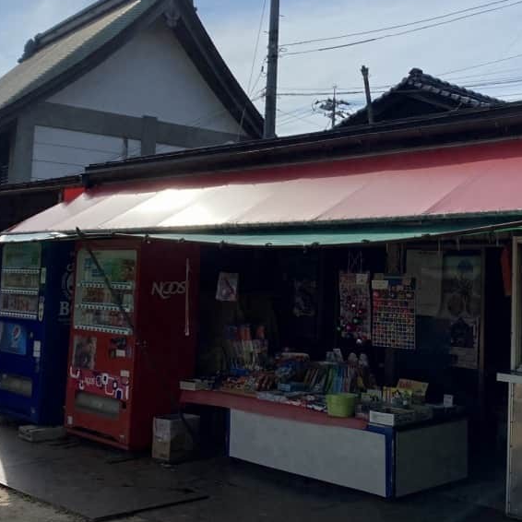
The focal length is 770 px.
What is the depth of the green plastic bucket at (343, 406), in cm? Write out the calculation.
Edges: (325, 404), (357, 404)
Real size ≈ 29.0 cm
Apparent size = 357 - 325 = 32 px
Distance = focal length × real size / apparent size = 770 × 29.0 / 32 = 697.8 cm
